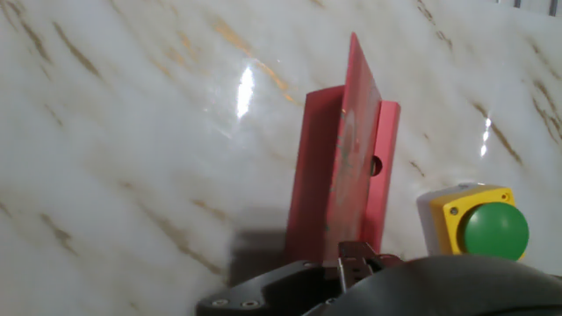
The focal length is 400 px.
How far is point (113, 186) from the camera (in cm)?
40.5
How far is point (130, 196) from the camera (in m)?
0.406
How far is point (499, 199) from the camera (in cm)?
38.4
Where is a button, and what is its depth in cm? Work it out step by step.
Position in the image: (494, 227)
Endpoints: (461, 224), (528, 234)
Size in pixels = sqrt((528 - 461)^2 + (234 - 224)^2) = 68 px
Physical size ≈ 6.0 cm
Distance = focal length * physical size / size in pixels = 400 * 6.0 / 68 = 35.3 cm
